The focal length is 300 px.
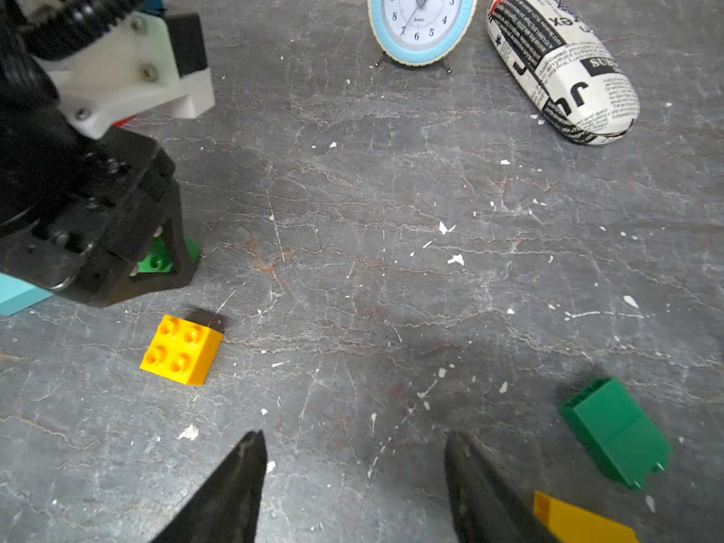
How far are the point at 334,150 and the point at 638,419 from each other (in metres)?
0.250

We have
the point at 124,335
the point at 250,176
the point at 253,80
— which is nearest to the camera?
the point at 124,335

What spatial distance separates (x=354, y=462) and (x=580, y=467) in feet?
0.408

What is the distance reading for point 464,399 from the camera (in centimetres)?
18.1

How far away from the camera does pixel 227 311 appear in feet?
0.670

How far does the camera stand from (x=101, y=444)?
0.585 ft

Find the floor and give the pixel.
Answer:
(364, 235)

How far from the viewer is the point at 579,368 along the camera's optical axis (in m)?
0.185

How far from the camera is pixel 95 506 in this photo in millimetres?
168

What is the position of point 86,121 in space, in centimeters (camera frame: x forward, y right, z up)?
(11.3, -10.4, 5.3)

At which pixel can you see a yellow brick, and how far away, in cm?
(180, 350), 17.6 cm

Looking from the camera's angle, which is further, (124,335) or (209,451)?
(124,335)

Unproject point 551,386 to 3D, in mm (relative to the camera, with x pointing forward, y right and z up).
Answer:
(182, 113, -64)

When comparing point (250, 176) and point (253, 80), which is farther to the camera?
point (253, 80)

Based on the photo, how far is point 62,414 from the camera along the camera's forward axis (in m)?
0.185

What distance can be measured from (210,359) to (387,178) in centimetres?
17.2

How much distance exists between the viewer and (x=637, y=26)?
0.288 meters

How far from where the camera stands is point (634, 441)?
15.8 centimetres

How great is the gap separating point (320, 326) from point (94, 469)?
149 millimetres
